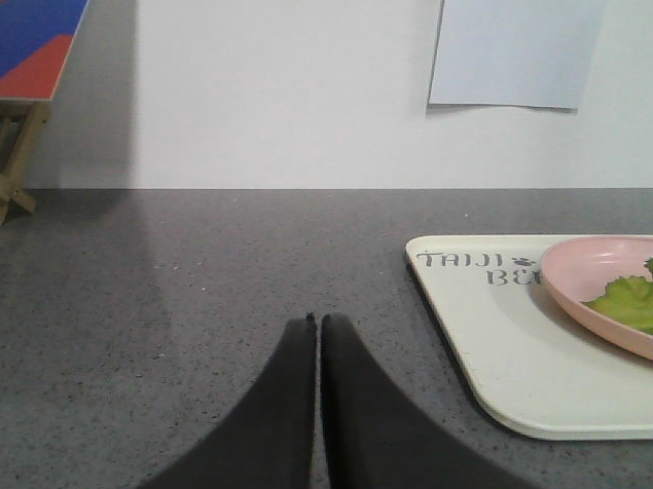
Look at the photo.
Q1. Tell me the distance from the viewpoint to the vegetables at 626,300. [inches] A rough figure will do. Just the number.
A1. 14

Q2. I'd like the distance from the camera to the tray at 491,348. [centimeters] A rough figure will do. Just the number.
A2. 34

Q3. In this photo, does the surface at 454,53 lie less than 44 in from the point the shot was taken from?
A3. yes

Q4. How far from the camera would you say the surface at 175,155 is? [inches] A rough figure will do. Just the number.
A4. 27

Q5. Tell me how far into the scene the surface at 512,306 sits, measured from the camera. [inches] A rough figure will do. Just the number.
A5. 16

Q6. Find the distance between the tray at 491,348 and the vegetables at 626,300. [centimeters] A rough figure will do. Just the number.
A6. 10

